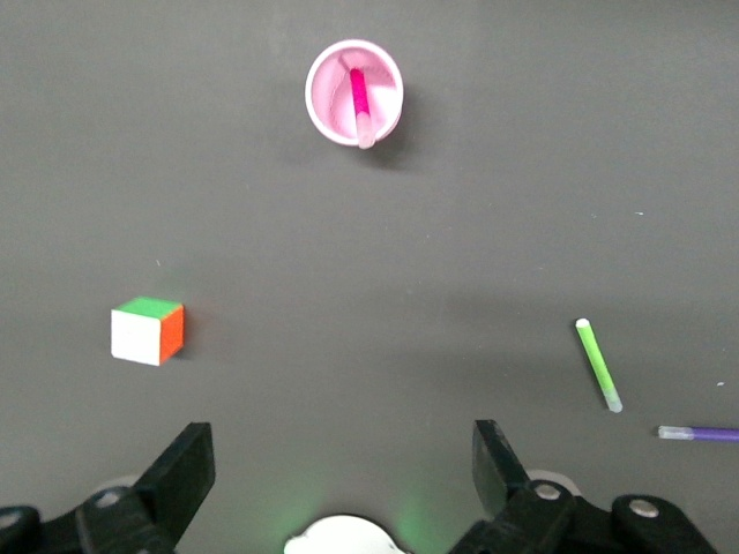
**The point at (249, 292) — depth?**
From where the picture was taken, the point at (249, 292) is about 0.569 metres away.

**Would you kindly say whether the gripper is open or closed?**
The gripper is open, with a wide gap between its two black fingers.

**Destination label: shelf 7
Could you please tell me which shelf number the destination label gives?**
The destination label gives shelf 7.

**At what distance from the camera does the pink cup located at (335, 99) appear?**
The camera is separated from the pink cup located at (335, 99) by 0.494 metres.

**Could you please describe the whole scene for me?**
A plain grey surface is seen from above, with a pink cup holding a pink marker-like stick near the top and a cube with white, green and orange faces on the left. A green marker and a partly visible purple one lie on the right. Black gripper parts and a rounded white object appear along the bottom edge.

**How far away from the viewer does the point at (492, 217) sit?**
From the viewpoint of this photo, the point at (492, 217) is 0.516 metres away.

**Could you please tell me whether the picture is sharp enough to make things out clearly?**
Yes, the picture is reasonably sharp, and the things on the surface are easy to make out.

